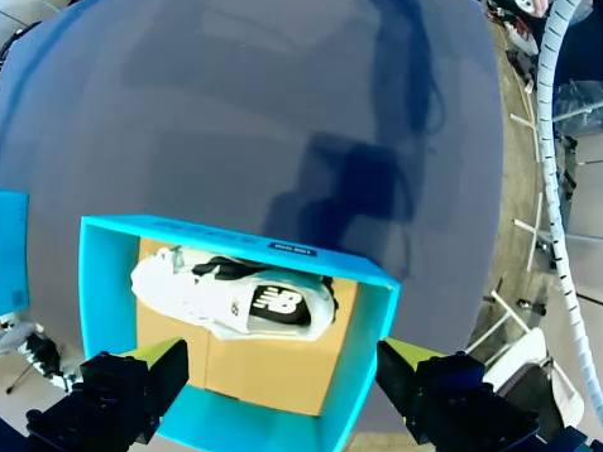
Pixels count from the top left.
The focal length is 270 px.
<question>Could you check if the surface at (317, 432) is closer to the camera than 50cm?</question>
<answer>yes</answer>
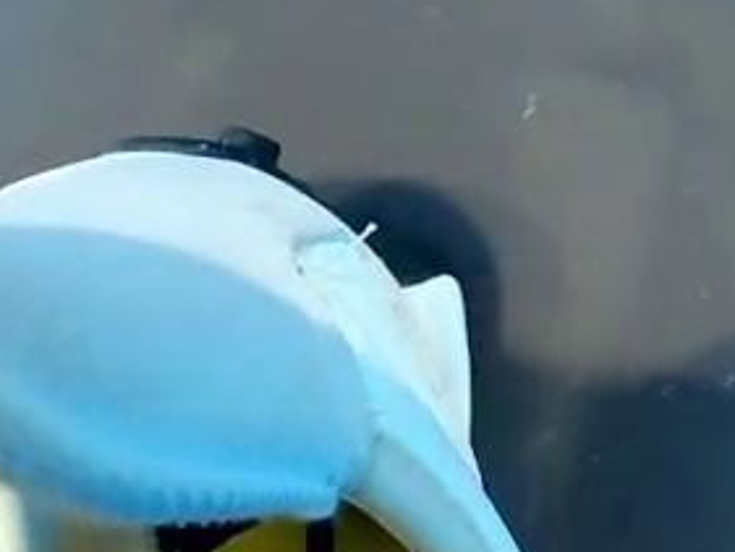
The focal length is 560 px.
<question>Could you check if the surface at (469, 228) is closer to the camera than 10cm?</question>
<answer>no</answer>
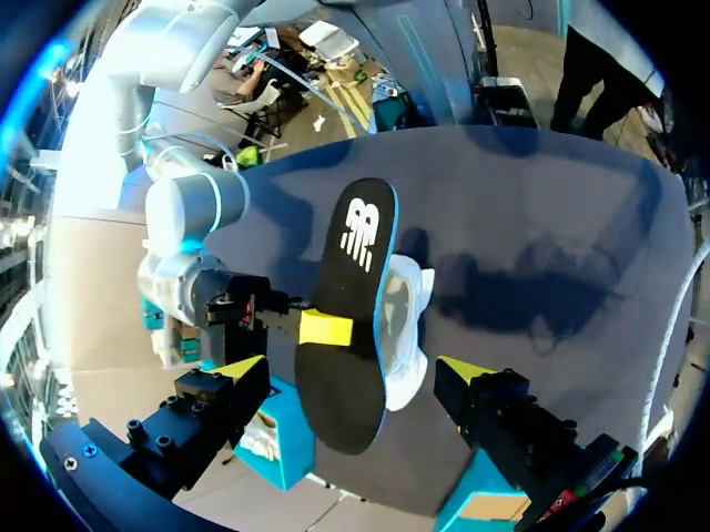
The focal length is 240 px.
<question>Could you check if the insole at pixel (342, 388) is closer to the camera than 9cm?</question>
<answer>no</answer>
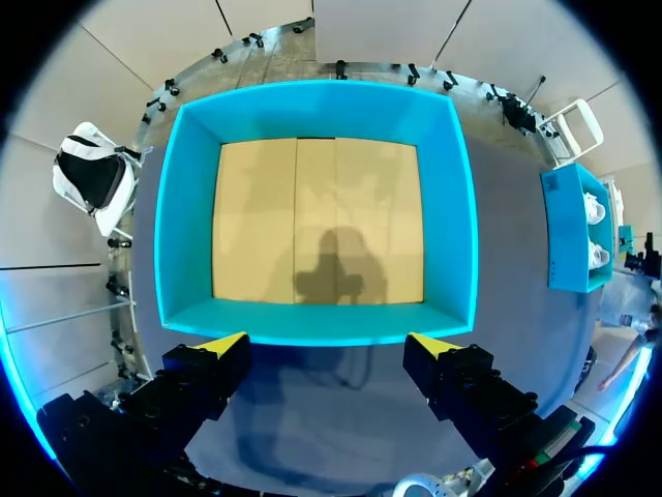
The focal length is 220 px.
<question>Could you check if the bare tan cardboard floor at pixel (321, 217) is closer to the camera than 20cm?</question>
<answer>no</answer>
